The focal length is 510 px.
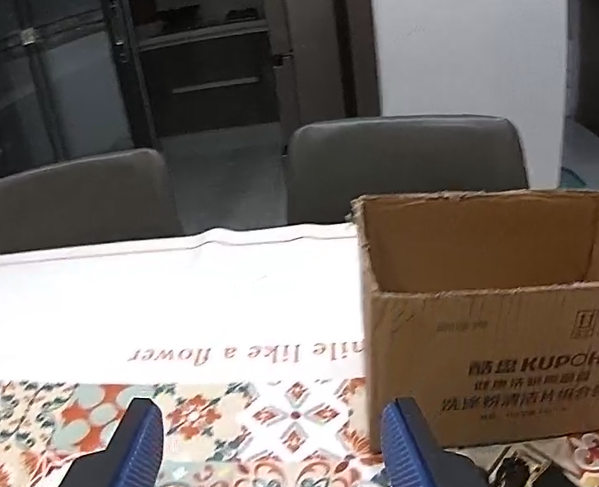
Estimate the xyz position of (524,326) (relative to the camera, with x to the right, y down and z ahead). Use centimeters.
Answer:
(14.2, 5.0, 29.4)

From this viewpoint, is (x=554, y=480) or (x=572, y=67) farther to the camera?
(x=572, y=67)

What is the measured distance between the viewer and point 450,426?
0.344 m

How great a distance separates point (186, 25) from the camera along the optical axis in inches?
131.86

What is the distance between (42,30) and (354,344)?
1523 mm

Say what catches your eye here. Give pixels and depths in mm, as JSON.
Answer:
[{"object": "cardboard box", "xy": [509, 314], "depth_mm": 290}]

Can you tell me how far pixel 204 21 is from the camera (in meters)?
3.346

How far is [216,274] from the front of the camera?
24.47 inches

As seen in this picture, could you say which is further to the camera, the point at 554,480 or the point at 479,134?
the point at 479,134

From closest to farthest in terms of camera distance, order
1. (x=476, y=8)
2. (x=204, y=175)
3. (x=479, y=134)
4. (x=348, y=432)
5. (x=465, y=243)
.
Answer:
(x=348, y=432) < (x=465, y=243) < (x=479, y=134) < (x=476, y=8) < (x=204, y=175)

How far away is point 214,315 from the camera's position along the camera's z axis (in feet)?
1.801

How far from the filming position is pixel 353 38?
133.4cm

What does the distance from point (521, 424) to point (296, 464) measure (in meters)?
0.178

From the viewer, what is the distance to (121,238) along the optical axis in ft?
2.483

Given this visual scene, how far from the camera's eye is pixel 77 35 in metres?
1.433

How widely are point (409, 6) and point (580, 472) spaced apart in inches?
50.06

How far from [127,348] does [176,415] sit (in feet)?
0.404

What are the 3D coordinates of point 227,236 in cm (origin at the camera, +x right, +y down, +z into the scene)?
(-10.0, -1.1, 70.6)
